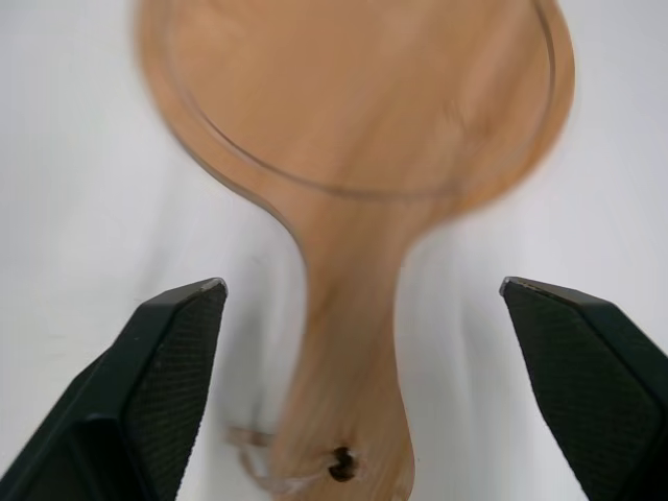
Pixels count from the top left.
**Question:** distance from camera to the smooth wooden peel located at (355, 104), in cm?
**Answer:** It's about 16.3 cm away.

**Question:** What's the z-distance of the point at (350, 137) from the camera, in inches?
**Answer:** I'd estimate 6.2 in.

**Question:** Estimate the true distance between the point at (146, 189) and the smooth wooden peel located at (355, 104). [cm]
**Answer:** roughly 8.6 cm

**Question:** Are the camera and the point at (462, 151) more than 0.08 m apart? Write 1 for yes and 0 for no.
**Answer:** 1

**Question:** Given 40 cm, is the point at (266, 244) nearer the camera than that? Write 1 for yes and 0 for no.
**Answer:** 1

